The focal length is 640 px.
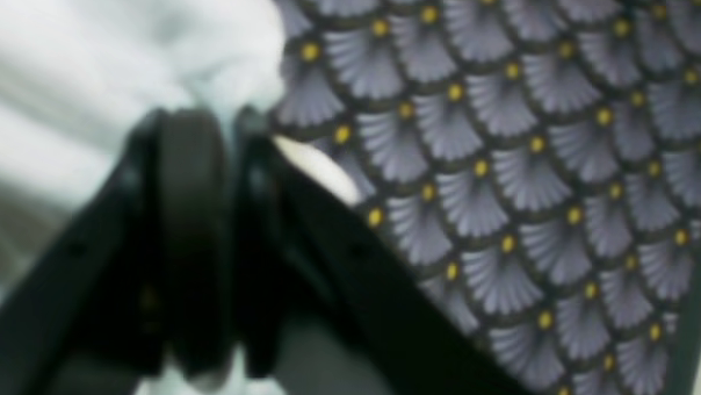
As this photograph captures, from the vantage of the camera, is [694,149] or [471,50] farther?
[694,149]

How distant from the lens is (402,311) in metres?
0.075

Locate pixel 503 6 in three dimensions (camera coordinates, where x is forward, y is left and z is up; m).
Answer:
(0.251, -0.054, 0.070)

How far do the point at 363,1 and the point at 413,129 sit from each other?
0.152 ft

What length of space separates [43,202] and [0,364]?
0.089 metres

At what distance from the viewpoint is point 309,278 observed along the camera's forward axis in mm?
84

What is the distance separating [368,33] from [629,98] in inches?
4.63

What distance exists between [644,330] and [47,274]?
0.250 metres

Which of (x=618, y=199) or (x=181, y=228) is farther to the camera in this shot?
(x=618, y=199)

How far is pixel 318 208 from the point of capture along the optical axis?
9.3 centimetres

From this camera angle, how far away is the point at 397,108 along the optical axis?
0.734 feet

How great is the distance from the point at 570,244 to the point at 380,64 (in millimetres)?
100

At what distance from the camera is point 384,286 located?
0.079 meters

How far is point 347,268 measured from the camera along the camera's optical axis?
8.1cm

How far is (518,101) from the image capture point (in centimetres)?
25.0

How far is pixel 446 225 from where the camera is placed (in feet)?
0.753

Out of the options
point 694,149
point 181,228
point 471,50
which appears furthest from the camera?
point 694,149

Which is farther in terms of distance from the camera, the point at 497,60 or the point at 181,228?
the point at 497,60

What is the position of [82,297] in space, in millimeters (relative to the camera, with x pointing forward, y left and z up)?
(71, 32, -12)

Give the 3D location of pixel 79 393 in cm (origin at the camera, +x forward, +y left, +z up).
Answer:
(6.9, 3.1, -2.3)

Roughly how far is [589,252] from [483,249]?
0.048 meters

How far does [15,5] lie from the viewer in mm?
141

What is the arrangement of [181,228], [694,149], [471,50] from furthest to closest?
[694,149] → [471,50] → [181,228]
